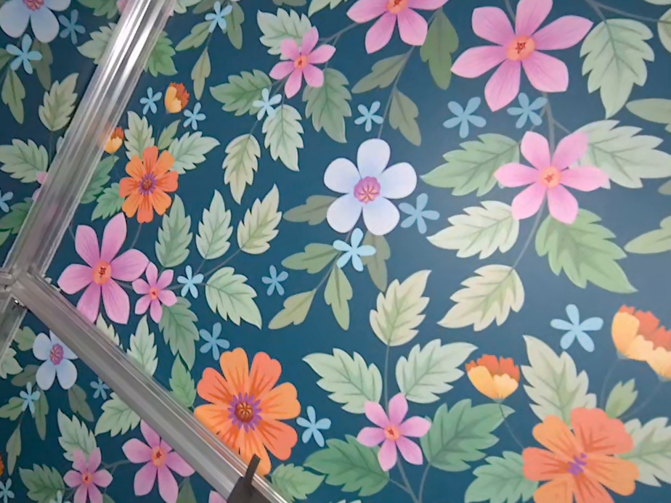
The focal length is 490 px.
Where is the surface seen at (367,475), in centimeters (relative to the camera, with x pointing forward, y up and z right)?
(44.7, -19.0, 2.6)

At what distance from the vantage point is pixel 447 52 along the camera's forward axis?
1.628 feet

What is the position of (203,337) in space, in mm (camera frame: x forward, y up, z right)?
(510, -87, -144)

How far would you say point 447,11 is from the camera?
503 mm

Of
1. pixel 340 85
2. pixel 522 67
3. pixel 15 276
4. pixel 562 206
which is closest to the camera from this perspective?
pixel 562 206

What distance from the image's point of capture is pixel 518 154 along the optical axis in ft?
1.521

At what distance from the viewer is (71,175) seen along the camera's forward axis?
574 millimetres

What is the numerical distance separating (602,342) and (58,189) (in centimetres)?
58.5

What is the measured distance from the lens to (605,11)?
18.52 inches

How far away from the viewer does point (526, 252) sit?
44.7 cm

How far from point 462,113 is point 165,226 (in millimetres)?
324

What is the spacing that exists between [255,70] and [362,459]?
394 millimetres

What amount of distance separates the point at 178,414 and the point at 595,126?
446 millimetres

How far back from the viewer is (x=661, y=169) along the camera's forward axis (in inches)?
17.17

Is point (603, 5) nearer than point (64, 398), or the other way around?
point (603, 5)

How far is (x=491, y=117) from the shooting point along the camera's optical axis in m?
0.474

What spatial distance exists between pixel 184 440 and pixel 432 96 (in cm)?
39.4

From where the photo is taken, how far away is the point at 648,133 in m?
0.444

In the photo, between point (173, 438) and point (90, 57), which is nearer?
point (173, 438)

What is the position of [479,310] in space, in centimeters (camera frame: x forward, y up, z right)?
(44.6, -4.8, 11.6)

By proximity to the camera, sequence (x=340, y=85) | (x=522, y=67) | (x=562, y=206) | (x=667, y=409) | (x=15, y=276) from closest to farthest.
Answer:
(x=667, y=409) < (x=562, y=206) < (x=522, y=67) < (x=340, y=85) < (x=15, y=276)

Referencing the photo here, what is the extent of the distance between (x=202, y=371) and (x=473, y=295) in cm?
27.3
